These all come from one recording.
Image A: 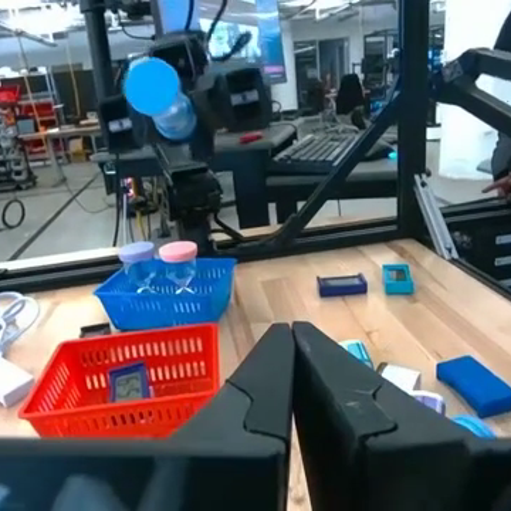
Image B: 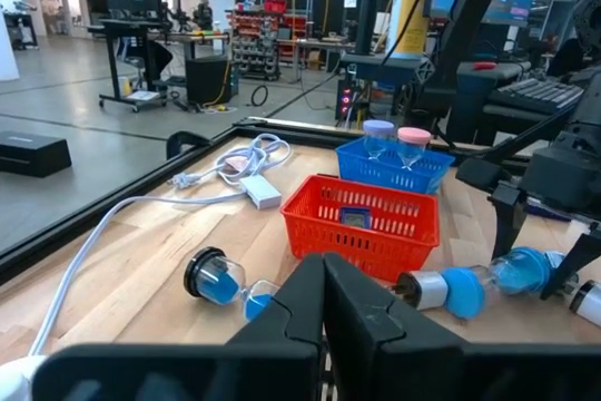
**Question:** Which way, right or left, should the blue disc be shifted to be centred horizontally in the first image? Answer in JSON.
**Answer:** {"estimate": "right"}

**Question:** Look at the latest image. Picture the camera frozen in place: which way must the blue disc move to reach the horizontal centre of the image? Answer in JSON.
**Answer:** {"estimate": "left"}

